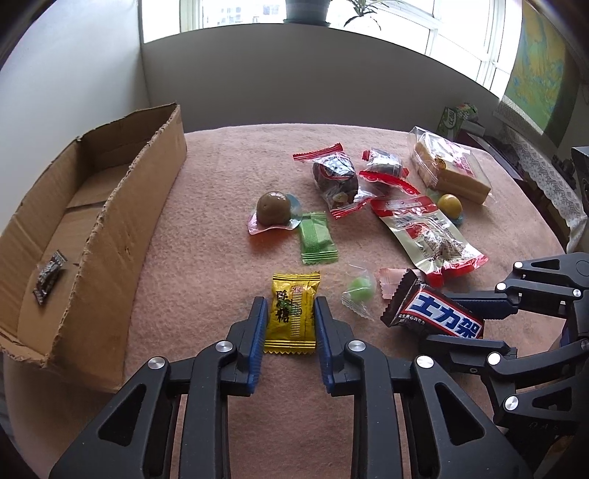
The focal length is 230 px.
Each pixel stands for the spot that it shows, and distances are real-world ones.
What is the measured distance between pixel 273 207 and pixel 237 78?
1.953 ft

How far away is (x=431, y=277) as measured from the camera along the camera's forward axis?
0.129 meters

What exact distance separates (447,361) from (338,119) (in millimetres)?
766

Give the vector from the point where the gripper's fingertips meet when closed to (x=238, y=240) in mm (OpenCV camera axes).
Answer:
(-36, -38, 24)

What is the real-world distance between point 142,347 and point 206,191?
0.135 meters

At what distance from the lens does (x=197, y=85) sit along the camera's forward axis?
501 mm

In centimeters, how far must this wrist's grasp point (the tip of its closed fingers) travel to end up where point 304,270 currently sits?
2.4

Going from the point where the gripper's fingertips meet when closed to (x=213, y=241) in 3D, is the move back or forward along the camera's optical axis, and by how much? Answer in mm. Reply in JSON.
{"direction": "forward", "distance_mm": 21}

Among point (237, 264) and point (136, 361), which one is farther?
point (237, 264)

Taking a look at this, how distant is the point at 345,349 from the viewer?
0.076 m

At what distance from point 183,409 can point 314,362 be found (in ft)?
0.246

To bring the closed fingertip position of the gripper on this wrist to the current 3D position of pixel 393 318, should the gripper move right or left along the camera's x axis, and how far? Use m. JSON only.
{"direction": "right", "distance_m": 0.057}

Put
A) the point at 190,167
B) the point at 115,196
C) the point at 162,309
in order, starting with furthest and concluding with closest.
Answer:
1. the point at 190,167
2. the point at 162,309
3. the point at 115,196

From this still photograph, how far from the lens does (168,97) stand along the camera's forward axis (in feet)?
1.649

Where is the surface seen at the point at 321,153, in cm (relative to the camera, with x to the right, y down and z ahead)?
(2.8, -8.4, 19.7)

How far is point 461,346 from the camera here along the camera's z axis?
3.26 inches

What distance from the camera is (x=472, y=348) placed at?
7.8 cm

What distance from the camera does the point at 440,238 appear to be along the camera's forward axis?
14.8 cm

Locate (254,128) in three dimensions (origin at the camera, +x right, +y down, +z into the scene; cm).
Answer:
(-4.7, -15.4, 26.8)

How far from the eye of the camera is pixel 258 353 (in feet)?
0.274

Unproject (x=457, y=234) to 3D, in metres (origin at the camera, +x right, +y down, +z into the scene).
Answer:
(0.148, -0.010, 0.162)

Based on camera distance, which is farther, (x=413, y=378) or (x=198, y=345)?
(x=198, y=345)

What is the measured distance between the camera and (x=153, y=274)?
0.130m

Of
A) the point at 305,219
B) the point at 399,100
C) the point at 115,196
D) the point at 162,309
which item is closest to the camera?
the point at 115,196

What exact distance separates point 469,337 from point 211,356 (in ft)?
0.440

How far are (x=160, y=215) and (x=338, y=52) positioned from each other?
0.681m

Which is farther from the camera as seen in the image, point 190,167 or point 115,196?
point 190,167
